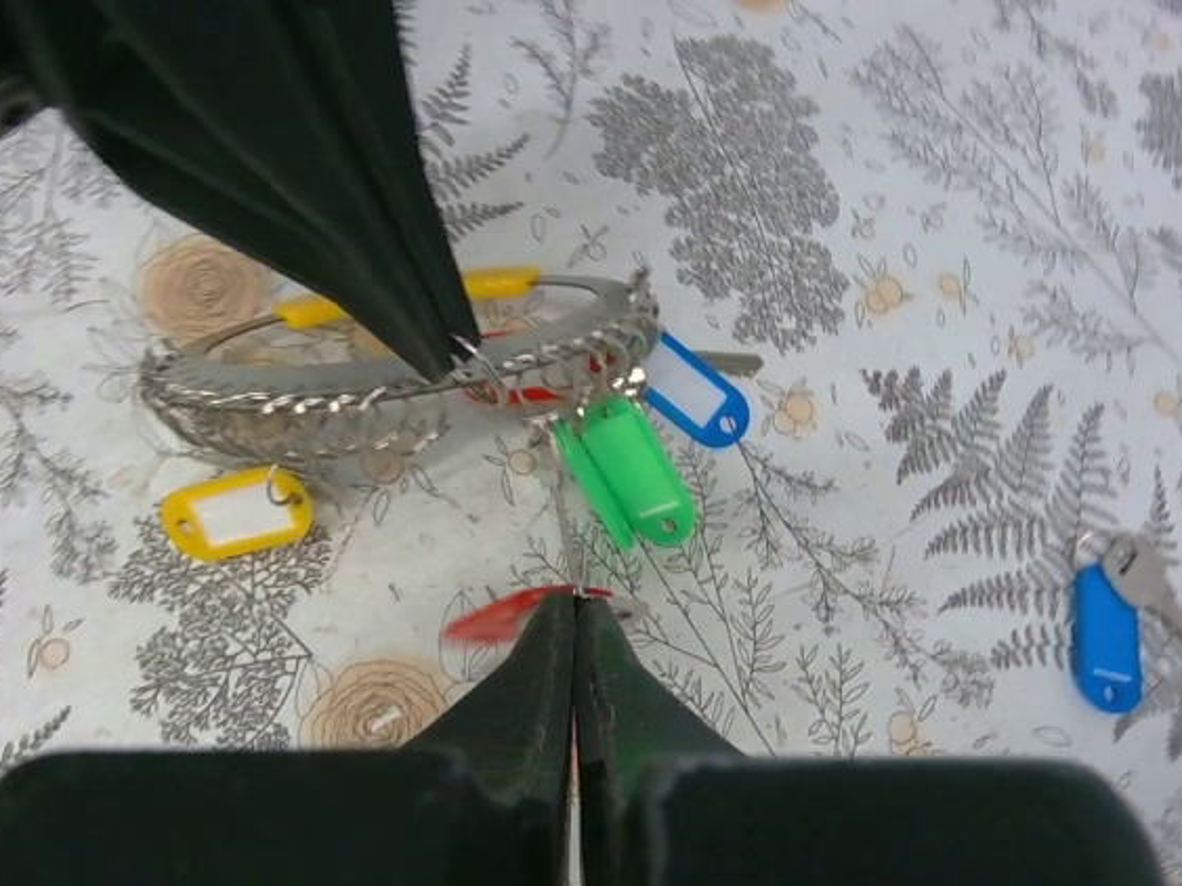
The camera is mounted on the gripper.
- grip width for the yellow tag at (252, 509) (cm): 2.1
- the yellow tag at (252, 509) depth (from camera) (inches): 8.5
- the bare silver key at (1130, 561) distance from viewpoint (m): 0.269
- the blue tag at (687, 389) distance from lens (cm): 26.5
